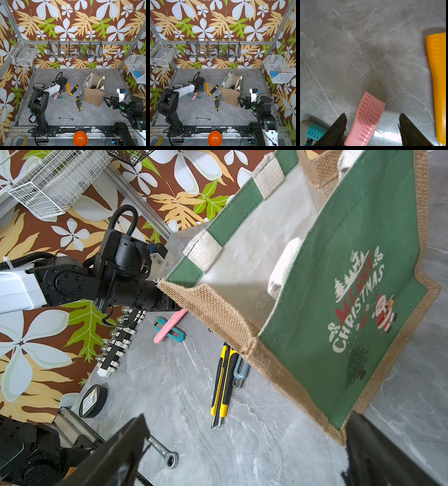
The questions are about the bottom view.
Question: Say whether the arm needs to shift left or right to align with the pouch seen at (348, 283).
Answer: right

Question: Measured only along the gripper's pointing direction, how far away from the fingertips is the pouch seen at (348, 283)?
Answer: around 13cm

